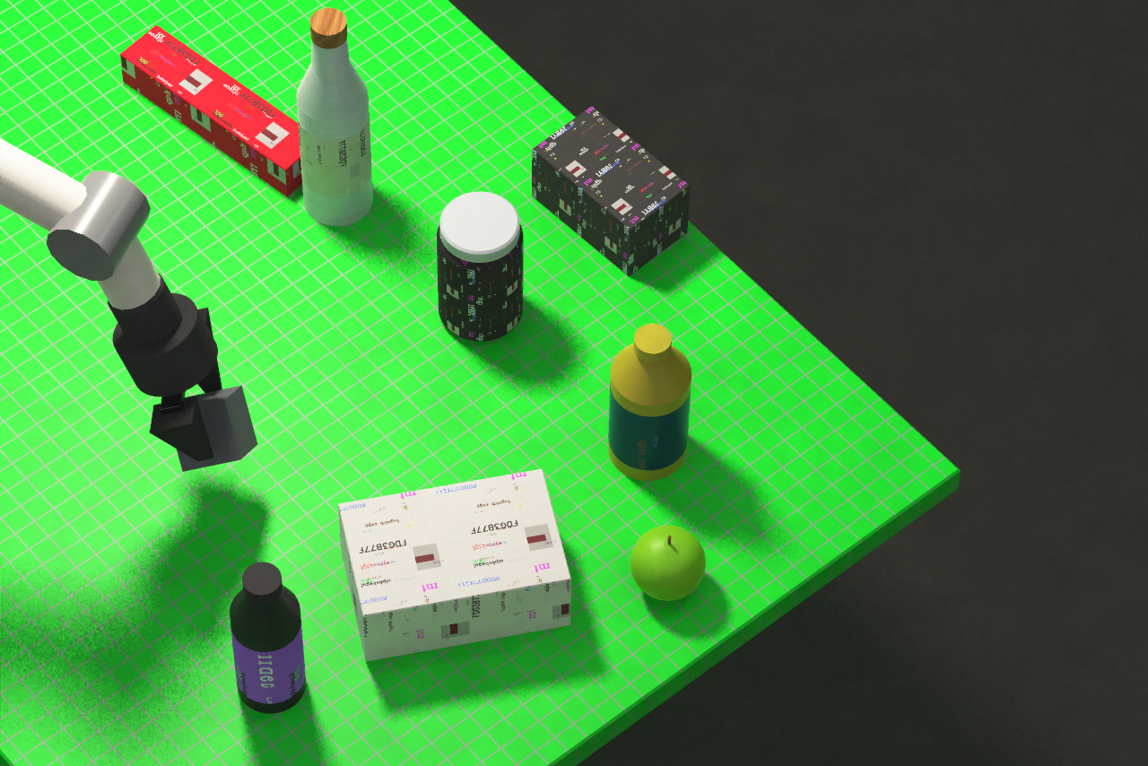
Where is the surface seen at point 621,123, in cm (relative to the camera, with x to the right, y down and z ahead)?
(5.1, -28.0, 426.2)

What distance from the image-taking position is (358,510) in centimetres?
314.0

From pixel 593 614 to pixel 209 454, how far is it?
0.33m

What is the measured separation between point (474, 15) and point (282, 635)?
1.46 meters

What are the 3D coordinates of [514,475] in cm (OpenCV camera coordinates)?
(-4.8, 7.4, 316.2)

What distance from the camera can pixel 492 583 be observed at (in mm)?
3101

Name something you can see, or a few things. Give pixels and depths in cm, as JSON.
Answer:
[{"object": "box", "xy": [455, 564], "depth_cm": 311.1}]

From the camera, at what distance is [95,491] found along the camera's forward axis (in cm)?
322.9

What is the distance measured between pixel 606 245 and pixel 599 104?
3.058 feet

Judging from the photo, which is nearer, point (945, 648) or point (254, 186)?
point (254, 186)

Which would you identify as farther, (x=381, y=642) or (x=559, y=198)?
(x=559, y=198)

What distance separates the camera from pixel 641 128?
167.64 inches

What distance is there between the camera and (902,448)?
326.6cm

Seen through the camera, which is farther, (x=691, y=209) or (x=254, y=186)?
(x=691, y=209)

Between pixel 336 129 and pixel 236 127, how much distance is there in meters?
0.15

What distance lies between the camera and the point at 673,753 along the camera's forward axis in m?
3.80

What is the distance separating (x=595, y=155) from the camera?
3.36 metres

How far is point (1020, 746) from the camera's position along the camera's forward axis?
3810 millimetres
